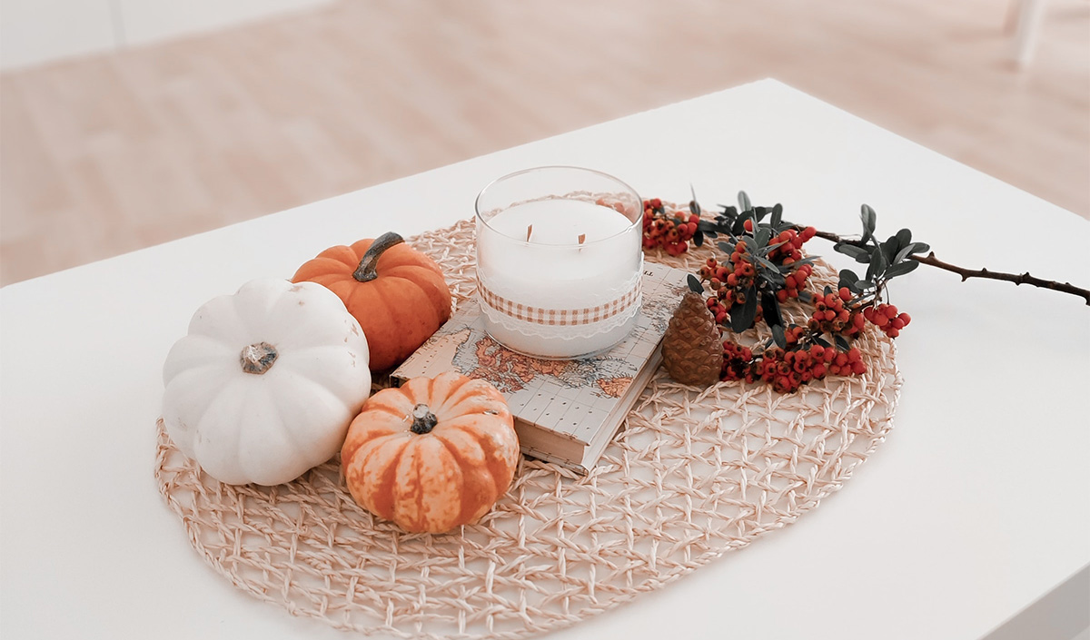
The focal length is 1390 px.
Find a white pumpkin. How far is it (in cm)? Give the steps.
Position in the image: (265, 382)
Opposite edges: (189, 456), (343, 306)
Size in pixels = sqrt((343 - 189)**2 + (456 - 306)**2) = 215 px
Real size ~ 11.6 cm
Distance = focal length * real size / size in pixels = 1390 * 11.6 / 215 = 75.0 cm
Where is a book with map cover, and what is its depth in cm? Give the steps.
Position in the image: (558, 388)
Opposite edges: (394, 386), (660, 361)
Size in pixels = sqrt((660 - 394)**2 + (386 - 361)**2) = 267 px
Real size ~ 15.5 cm
Distance = focal length * real size / size in pixels = 1390 * 15.5 / 267 = 80.7 cm
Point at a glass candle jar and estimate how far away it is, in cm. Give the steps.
Position in the image: (559, 260)
Opposite edges: (557, 167), (559, 356)
Size in pixels = sqrt((559 - 557)**2 + (356 - 167)**2) = 189 px
Real size ~ 11.0 cm
Distance = focal length * real size / size in pixels = 1390 * 11.0 / 189 = 80.9 cm
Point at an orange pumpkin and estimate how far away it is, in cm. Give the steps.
Position in the image: (431, 453)
Opposite edges: (345, 479), (513, 427)
Size in pixels = sqrt((513 - 345)**2 + (479 - 427)**2) = 176 px
Real size ~ 9.2 cm
Distance = focal length * real size / size in pixels = 1390 * 9.2 / 176 = 72.7 cm
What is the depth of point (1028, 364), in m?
0.868
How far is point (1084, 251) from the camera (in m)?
0.980
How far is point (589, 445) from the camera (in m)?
0.761
